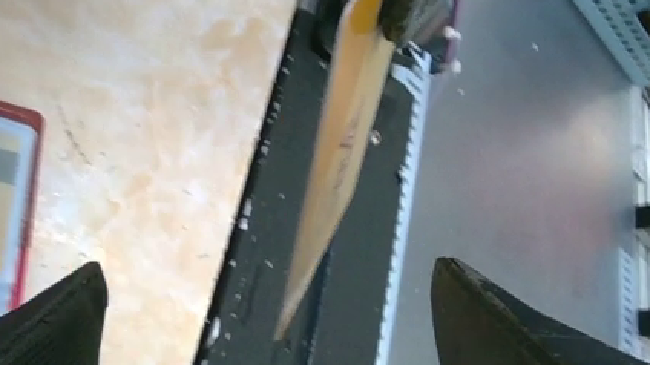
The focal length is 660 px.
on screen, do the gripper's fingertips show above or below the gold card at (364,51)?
Below.
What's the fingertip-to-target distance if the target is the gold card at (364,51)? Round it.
6 cm.
